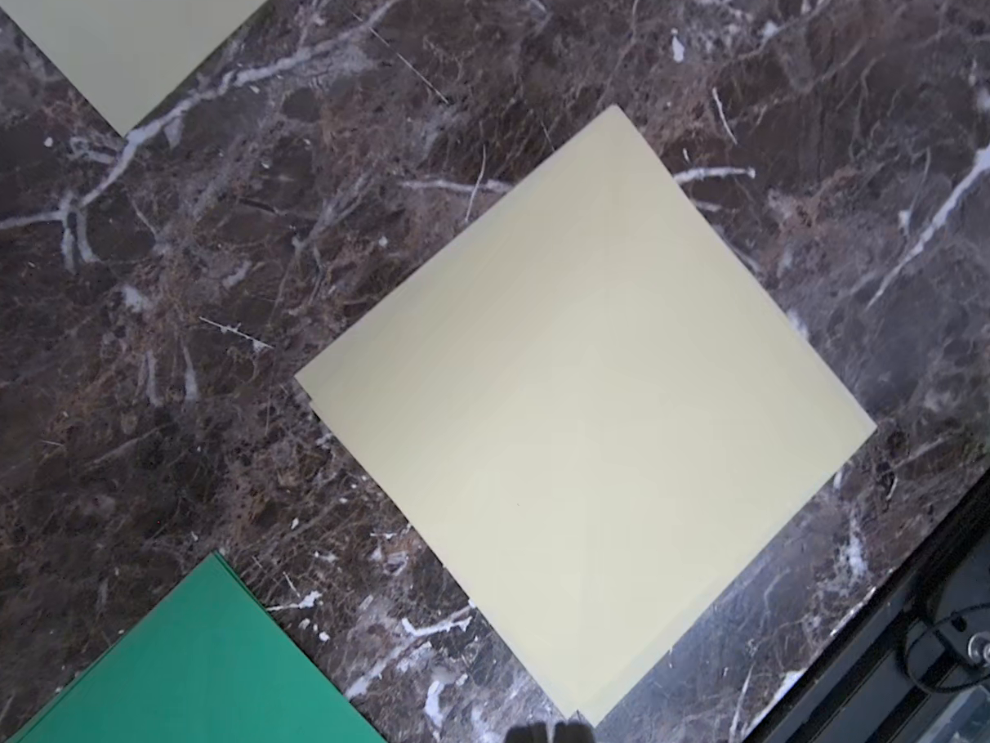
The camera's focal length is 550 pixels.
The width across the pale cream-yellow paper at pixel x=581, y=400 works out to 199mm.
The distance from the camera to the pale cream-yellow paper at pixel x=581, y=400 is 266mm.
